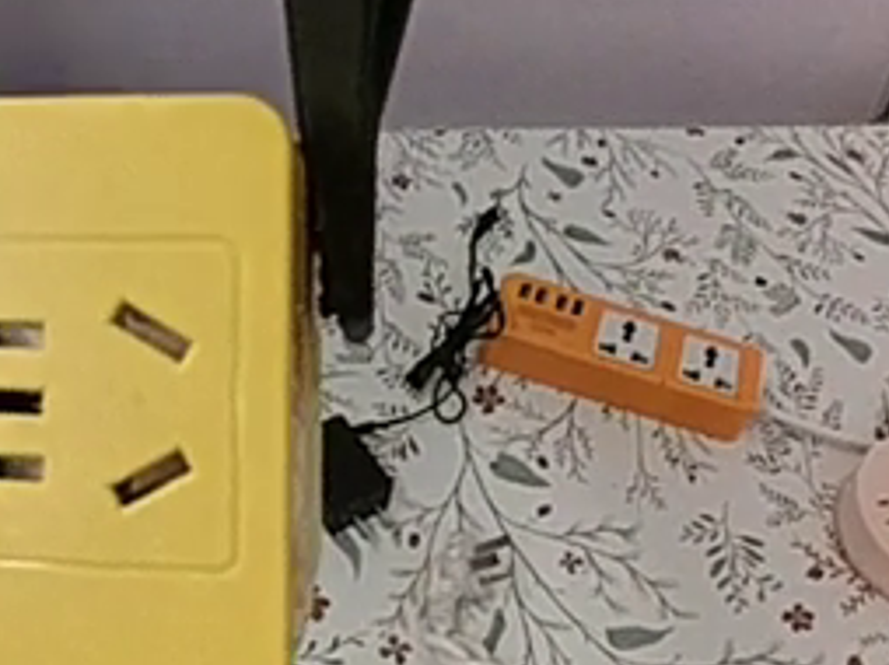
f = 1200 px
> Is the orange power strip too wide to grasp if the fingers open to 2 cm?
yes
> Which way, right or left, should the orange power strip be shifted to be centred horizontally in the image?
left
